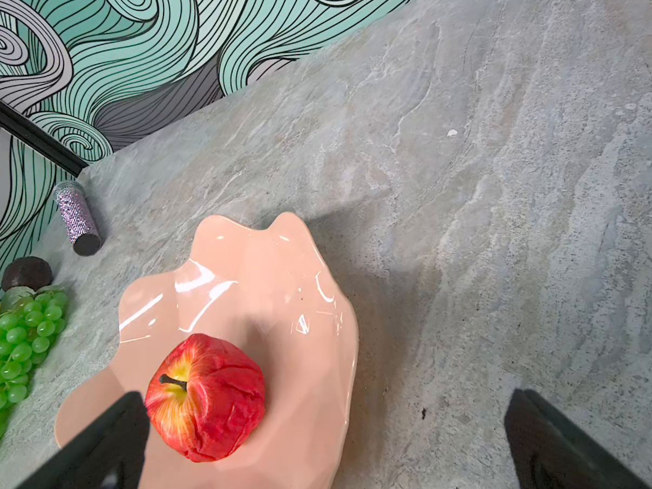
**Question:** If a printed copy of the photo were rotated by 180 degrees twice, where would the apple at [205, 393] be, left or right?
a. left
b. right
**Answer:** a. left

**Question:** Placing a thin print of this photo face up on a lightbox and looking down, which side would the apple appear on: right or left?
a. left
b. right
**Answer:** a. left

